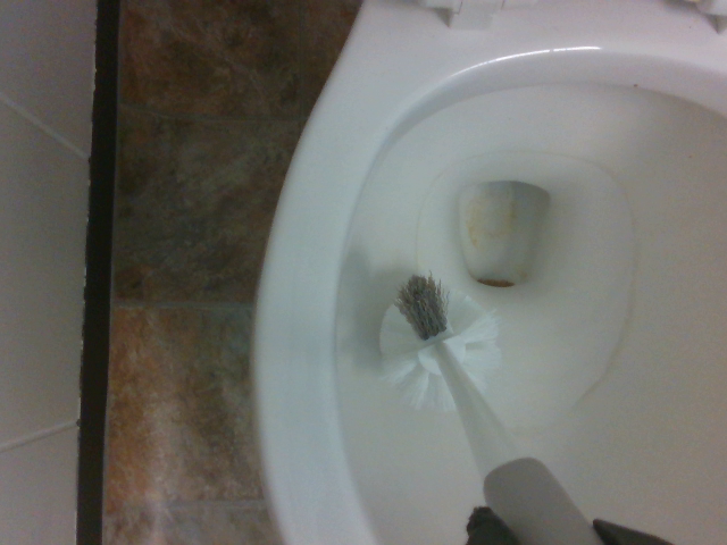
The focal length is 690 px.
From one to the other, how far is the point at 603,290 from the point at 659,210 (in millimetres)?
76

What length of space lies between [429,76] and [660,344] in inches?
10.61

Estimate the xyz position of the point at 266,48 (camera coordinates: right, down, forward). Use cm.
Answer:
(-10.0, -21.9, 70.0)

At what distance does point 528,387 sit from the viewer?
0.51 meters

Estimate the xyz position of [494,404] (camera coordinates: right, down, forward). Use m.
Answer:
(0.095, 0.103, 0.505)

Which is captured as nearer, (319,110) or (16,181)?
(319,110)

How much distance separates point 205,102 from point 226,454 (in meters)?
0.35

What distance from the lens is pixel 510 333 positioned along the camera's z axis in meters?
0.54

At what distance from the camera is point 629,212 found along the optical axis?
517mm

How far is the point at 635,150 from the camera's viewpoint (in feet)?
1.58

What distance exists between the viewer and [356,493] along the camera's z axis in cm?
32.1

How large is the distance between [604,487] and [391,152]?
0.870ft

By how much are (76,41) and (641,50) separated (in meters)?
0.44

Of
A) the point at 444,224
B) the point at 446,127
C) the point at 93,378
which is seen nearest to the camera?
the point at 446,127

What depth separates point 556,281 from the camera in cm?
56.7

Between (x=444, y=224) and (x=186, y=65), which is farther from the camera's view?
(x=186, y=65)

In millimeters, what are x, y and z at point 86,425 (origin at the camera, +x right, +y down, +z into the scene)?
(-238, 138, 595)

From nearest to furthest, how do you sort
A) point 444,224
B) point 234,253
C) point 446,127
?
1. point 446,127
2. point 444,224
3. point 234,253

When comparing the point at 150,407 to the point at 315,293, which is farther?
the point at 150,407

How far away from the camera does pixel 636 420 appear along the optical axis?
1.555 ft

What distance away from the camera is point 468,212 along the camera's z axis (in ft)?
2.06

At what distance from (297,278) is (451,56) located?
0.442 feet

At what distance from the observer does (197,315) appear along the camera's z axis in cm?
67.1
